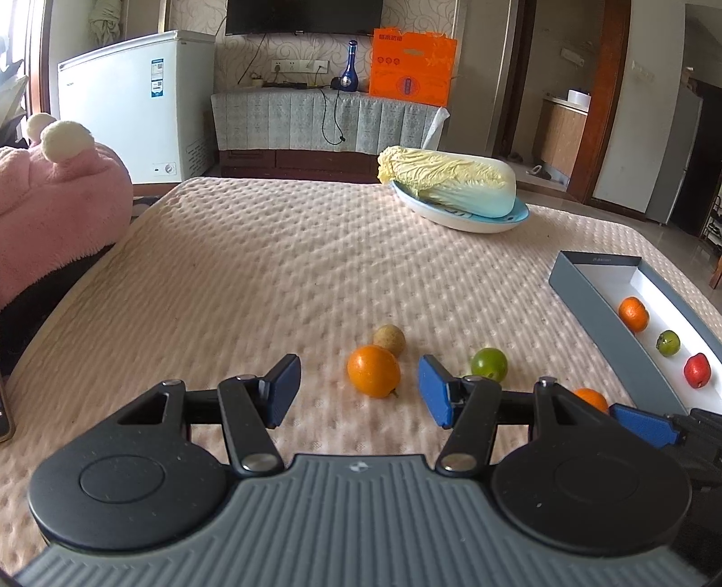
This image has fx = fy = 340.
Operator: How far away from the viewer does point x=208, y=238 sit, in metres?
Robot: I'd estimate 0.340 metres.
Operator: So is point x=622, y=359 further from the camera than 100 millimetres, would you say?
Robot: yes
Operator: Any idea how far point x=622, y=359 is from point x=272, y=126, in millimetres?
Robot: Around 1734 millimetres.
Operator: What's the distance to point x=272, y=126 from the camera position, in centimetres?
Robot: Somewhere near 155.9 centimetres.
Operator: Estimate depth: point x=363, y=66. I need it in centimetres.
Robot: The camera is 166.4 centimetres from point x=363, y=66.
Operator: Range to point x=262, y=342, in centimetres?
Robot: 23.4 centimetres or so.
